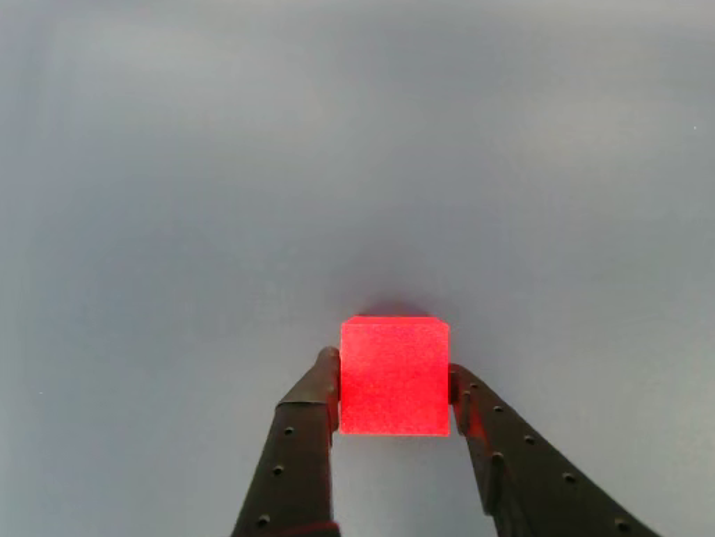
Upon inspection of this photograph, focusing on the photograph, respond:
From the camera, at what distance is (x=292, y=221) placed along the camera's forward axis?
16.0cm

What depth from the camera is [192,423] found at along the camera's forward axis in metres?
0.159

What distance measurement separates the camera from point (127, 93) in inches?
6.66

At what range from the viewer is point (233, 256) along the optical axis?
0.530 ft

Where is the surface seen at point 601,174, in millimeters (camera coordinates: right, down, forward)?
(113, -43, 150)

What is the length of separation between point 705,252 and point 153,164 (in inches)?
10.17

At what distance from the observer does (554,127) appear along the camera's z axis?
0.152m

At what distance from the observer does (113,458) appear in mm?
160

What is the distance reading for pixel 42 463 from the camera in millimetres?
162

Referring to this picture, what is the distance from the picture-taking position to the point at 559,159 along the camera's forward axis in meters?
0.152

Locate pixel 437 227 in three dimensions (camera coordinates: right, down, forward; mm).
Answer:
(37, -19, 155)

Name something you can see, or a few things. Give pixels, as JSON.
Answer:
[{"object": "red cube", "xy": [394, 376]}]

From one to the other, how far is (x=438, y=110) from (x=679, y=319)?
0.478 ft

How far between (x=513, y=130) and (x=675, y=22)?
94mm

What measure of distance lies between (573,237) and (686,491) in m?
0.124
